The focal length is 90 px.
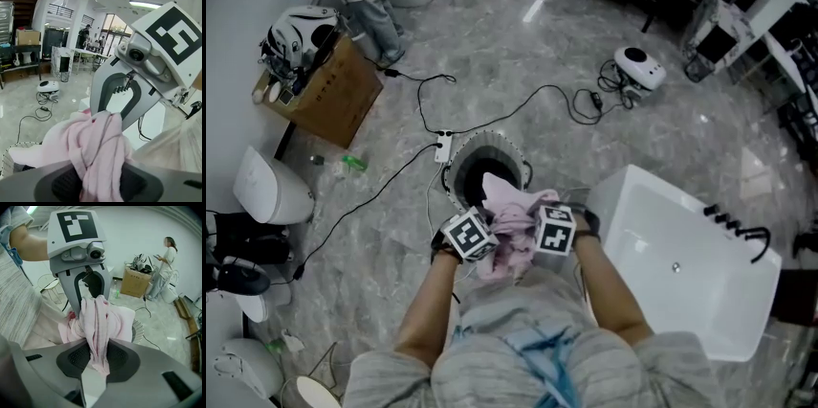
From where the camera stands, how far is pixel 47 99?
1.413m

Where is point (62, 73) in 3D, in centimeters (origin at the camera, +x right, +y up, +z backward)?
(-100.6, 76.5, -216.1)

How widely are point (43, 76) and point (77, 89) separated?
112.0 centimetres

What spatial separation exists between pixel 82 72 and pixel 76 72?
352 millimetres

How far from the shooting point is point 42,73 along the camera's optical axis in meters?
2.257

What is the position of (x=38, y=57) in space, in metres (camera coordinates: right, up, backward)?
(-1.392, 1.047, -1.648)

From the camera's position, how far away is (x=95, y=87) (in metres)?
0.128

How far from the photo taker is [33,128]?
893 mm

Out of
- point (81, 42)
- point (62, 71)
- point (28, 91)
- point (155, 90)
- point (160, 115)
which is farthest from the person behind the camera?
point (81, 42)

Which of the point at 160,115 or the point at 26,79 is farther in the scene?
the point at 26,79

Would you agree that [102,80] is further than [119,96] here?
No

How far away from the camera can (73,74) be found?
2846mm

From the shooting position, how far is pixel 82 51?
9.060 feet

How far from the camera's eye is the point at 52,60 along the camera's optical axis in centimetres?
220.3

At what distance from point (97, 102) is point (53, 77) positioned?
2.616 metres

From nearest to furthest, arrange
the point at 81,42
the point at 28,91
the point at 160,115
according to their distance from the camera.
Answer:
1. the point at 160,115
2. the point at 28,91
3. the point at 81,42

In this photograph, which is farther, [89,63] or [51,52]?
[89,63]

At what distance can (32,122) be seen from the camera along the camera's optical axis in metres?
0.955

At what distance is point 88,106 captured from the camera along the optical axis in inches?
27.45

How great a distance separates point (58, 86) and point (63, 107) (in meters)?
0.397

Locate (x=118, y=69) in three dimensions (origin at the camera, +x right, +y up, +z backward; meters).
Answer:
(0.025, 0.046, -0.123)

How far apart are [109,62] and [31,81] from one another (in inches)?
96.08

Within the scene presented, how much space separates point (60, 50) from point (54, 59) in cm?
33.1
